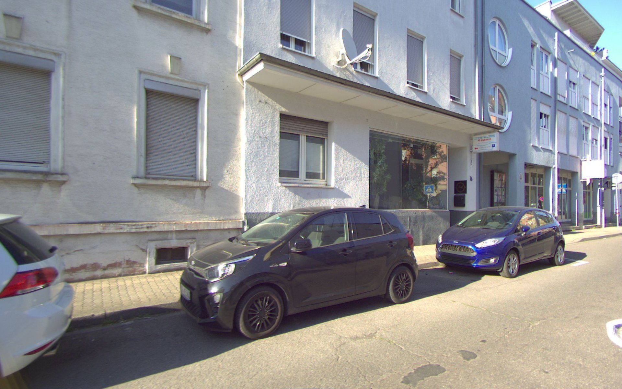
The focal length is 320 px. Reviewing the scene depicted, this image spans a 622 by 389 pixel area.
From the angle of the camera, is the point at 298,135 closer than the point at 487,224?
No

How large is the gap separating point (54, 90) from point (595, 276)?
10.7 m

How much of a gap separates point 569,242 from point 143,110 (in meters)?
14.8

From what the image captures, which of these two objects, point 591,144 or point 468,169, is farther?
point 591,144

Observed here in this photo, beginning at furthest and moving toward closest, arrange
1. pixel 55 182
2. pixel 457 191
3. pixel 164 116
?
pixel 457 191 > pixel 164 116 > pixel 55 182

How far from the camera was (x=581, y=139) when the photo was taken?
2053 centimetres

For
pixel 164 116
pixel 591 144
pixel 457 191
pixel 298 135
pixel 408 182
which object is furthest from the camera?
pixel 591 144

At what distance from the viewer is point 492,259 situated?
664 cm

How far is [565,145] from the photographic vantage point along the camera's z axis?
61.4 feet

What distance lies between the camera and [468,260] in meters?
6.90

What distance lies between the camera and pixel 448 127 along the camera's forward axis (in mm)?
11676

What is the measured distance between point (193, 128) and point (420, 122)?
7.41 meters

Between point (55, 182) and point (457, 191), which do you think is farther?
point (457, 191)

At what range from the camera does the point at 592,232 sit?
15506 millimetres

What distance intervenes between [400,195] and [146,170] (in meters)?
8.46

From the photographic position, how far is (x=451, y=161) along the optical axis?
12702 mm

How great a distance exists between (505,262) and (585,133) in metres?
20.2

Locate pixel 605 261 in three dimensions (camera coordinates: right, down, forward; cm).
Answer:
(756, 159, 825)

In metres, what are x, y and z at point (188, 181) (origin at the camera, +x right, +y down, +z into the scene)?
(-2.56, -0.30, 6.56)

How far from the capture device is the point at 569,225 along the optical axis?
18.8 meters

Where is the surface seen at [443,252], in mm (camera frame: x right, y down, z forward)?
(3054, 1237, 7459)

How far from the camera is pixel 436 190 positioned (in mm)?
11440

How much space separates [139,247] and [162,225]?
22.0 inches
